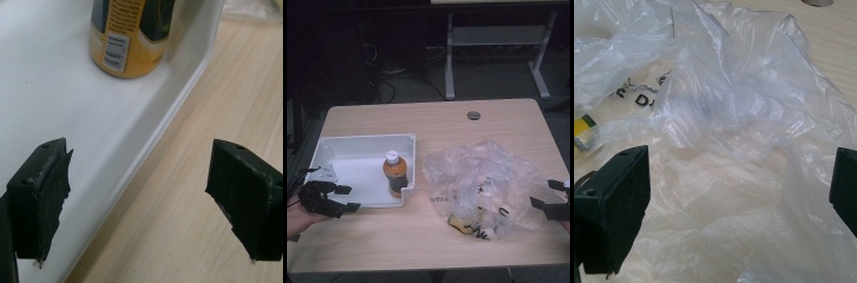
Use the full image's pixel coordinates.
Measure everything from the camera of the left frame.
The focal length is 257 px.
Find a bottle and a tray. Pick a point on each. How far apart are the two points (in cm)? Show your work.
Bottle: pixel (130, 38), depth: about 16.9 cm
Tray: pixel (144, 142), depth: about 17.2 cm
Offset across the image: about 6.9 cm
Depth offset = 17.2 - 16.9 = 0.3 cm
Straight-line distance = sqrt(offset across the image^2 + depth offset^2) = sqrt(6.9^2 + 0.3^2) = 6.9 cm
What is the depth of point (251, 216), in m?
0.076
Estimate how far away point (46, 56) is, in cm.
20.8
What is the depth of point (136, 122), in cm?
19.1
